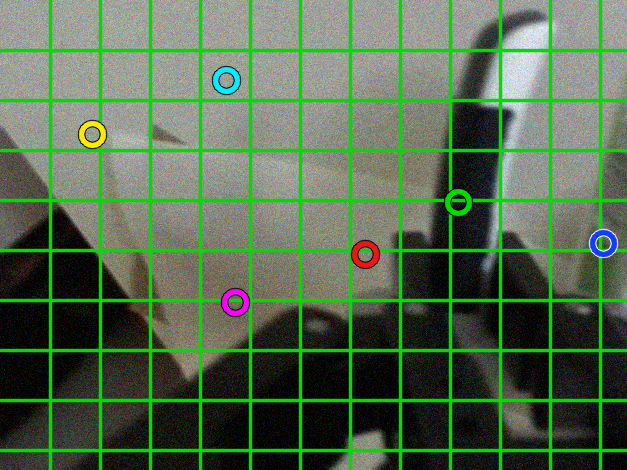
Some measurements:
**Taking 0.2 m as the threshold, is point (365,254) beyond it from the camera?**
Yes

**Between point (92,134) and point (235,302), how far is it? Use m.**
It comes to 0.114 m.

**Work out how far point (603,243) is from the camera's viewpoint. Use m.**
It's 0.152 m away.

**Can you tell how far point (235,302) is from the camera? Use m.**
0.368 m or so.

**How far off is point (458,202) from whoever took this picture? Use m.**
It's about 0.147 m away.

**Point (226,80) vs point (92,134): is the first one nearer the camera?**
Yes

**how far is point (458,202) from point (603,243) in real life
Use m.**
Around 0.035 m.

